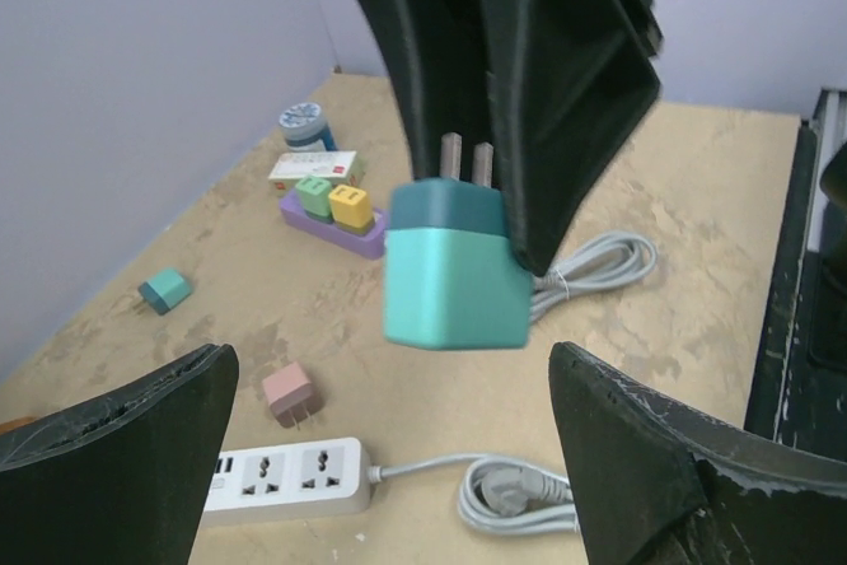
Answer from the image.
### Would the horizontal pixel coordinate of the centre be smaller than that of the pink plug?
no

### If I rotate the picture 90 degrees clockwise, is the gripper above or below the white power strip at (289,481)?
below

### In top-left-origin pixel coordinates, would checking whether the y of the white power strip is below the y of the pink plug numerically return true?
no

